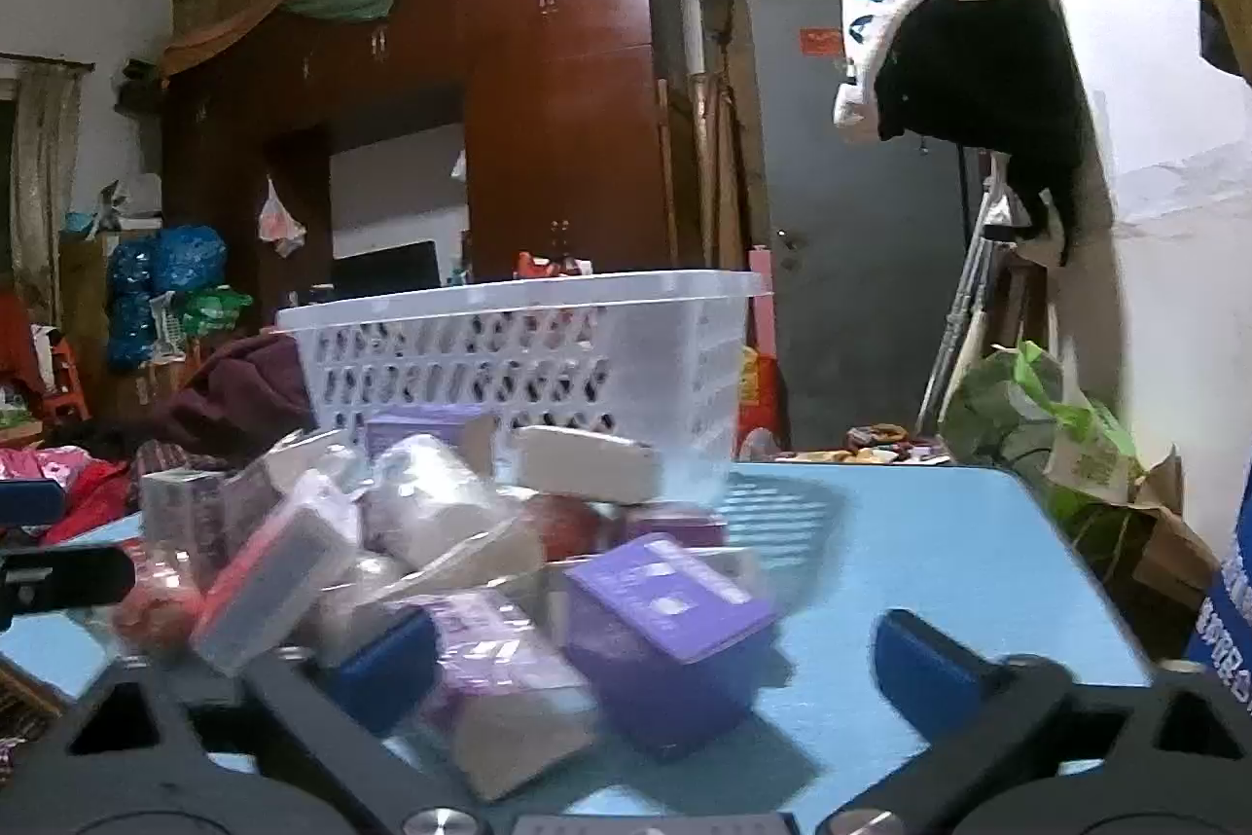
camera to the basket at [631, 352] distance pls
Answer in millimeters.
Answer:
Roughly 335 mm.
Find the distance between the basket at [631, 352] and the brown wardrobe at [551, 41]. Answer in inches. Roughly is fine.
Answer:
Roughly 100 in.
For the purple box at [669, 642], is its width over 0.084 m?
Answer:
No.
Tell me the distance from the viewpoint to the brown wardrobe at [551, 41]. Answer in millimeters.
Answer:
Roughly 2383 mm.
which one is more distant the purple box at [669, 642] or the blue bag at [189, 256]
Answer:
The blue bag.
